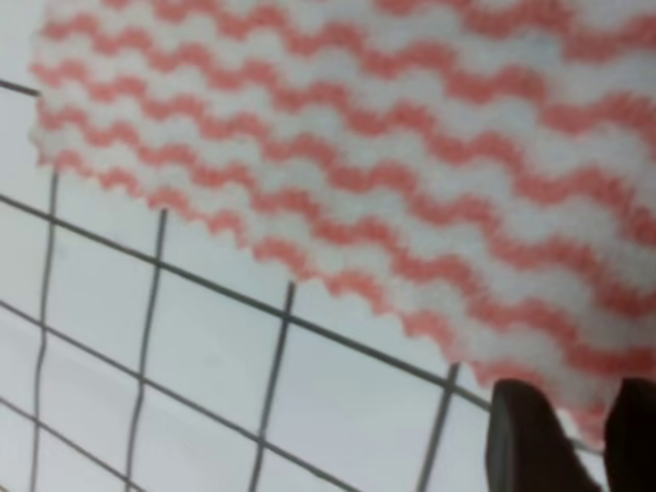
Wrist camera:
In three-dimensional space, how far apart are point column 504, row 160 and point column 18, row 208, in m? Around 0.164 metres.
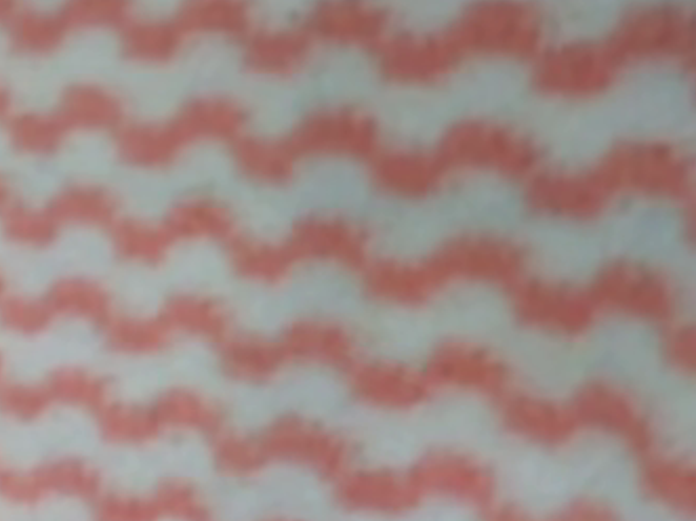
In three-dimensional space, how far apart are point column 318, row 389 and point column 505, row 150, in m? Around 0.040 metres.
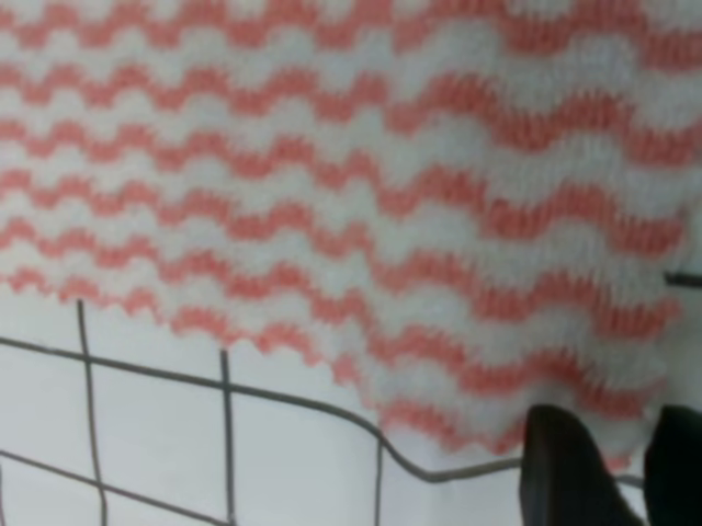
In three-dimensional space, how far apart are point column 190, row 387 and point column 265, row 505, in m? Around 0.037 metres.
